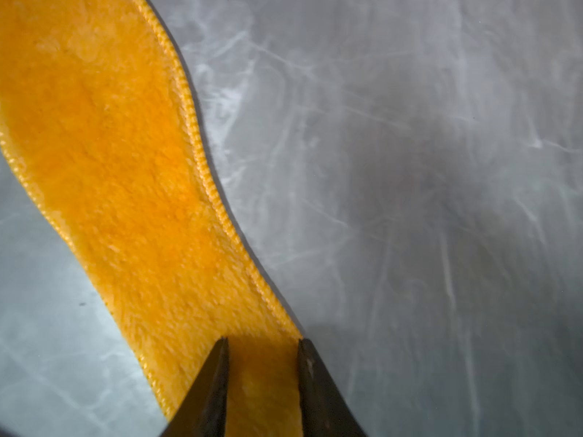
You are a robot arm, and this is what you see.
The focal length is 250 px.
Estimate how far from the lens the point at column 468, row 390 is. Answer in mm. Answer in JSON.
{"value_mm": 119}
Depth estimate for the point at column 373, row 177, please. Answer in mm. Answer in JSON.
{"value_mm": 119}
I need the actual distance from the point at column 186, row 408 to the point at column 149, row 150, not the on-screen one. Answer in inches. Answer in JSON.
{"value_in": 3.4}
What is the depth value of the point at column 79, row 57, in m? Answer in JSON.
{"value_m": 0.095}
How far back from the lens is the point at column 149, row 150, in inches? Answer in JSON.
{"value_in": 3.8}
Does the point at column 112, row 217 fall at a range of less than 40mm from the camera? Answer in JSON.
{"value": false}
